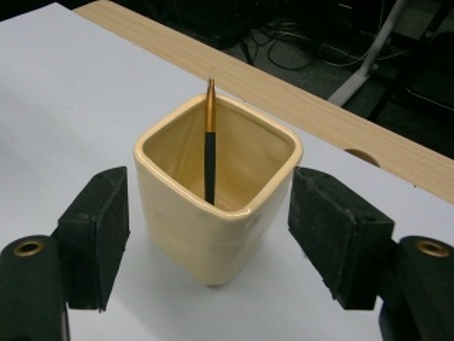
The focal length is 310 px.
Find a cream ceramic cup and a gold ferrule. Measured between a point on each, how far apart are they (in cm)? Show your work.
Cream ceramic cup: pixel (207, 236), depth ≈ 16.9 cm
Gold ferrule: pixel (210, 100), depth ≈ 20.7 cm
Offset in the image plane ≈ 8.3 cm
Depth offset = 20.7 - 16.9 = 3.8 cm
Total distance = √(offset in the image plane² + depth offset²) = √(8.3² + 3.8²) = 9.1 cm
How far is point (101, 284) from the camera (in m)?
0.073
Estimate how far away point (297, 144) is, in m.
0.184
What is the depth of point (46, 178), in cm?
30.2
